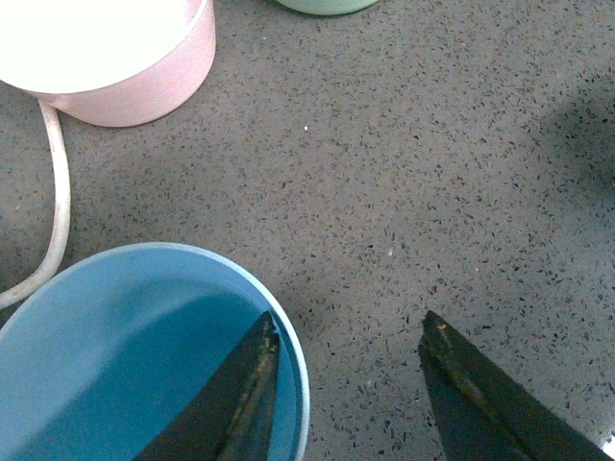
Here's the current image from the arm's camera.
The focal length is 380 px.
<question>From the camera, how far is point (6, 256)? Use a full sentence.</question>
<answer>The depth of point (6, 256) is 0.193 metres.</answer>
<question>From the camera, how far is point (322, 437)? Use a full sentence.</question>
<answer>The depth of point (322, 437) is 0.159 metres.</answer>
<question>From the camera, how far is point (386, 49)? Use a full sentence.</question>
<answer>The depth of point (386, 49) is 0.217 metres.</answer>
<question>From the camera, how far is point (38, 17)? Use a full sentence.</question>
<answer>The depth of point (38, 17) is 0.211 metres.</answer>
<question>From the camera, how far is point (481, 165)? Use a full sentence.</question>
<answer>The depth of point (481, 165) is 0.191 metres.</answer>
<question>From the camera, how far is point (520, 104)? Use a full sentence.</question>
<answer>The depth of point (520, 104) is 0.200 metres.</answer>
